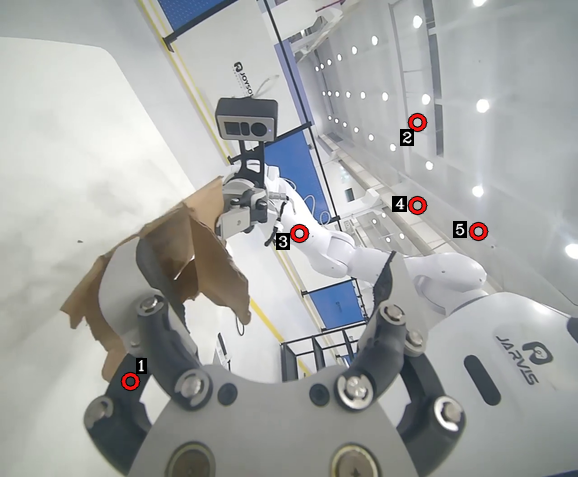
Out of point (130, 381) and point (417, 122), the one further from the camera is point (417, 122).
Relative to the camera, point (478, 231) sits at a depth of 4.09 meters.
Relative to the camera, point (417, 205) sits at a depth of 5.36 meters.
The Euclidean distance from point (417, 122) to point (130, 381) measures 6.03 meters.
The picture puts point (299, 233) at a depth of 0.46 meters.
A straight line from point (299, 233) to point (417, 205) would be 6.10 meters long.
